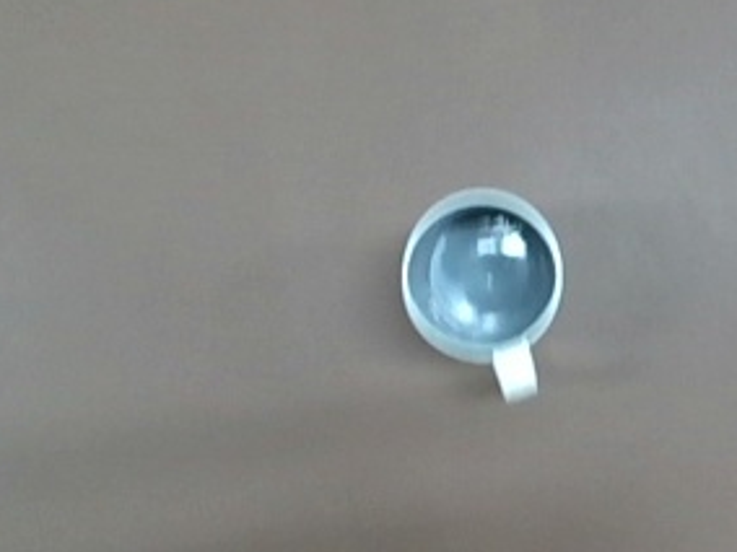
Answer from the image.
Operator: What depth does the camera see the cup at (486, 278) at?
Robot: 0.572m
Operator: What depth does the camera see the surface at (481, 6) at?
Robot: 0.606m
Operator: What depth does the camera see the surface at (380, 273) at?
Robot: 0.618m
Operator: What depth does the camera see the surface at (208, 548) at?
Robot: 0.638m
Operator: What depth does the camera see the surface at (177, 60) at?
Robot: 0.637m
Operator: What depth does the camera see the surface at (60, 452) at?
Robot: 0.653m
